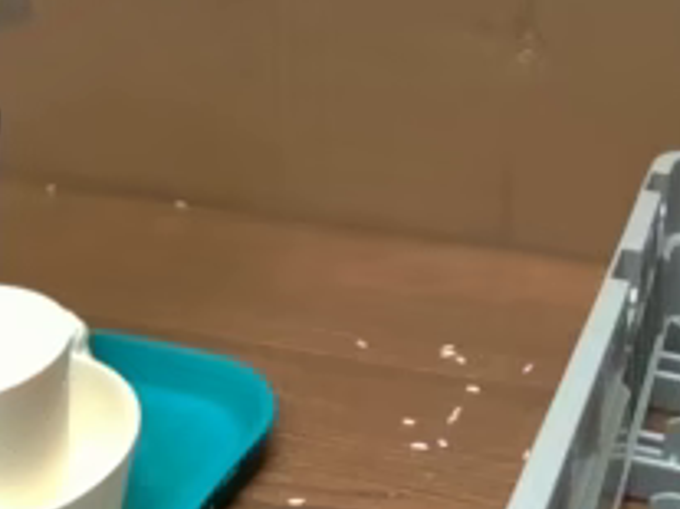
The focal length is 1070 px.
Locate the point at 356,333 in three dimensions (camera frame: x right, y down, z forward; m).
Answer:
(0.010, 0.041, 0.547)

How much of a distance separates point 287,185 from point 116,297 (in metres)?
0.15

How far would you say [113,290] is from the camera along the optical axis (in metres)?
0.60

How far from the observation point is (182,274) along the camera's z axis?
24.15 inches

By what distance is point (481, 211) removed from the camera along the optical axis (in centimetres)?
64.1

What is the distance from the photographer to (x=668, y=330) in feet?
1.60

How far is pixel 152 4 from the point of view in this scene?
2.193ft

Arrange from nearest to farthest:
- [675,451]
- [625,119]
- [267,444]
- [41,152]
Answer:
[675,451]
[267,444]
[625,119]
[41,152]

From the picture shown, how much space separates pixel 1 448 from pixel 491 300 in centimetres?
31.1

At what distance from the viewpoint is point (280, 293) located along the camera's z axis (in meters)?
0.59

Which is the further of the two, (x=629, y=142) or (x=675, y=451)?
(x=629, y=142)

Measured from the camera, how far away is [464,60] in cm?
60.8

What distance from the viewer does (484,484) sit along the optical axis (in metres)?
0.42

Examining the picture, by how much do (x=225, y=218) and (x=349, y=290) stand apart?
0.438 ft

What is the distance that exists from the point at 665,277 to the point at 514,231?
0.16 metres

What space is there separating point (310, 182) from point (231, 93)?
7.3cm

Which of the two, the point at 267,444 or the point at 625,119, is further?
the point at 625,119

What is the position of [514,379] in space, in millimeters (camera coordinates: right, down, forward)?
(84, 60, 501)

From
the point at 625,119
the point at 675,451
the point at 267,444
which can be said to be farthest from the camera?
the point at 625,119

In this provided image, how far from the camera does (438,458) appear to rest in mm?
443

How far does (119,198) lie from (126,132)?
4.4 cm

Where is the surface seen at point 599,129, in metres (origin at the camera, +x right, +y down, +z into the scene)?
(0.148, -0.071, 0.595)
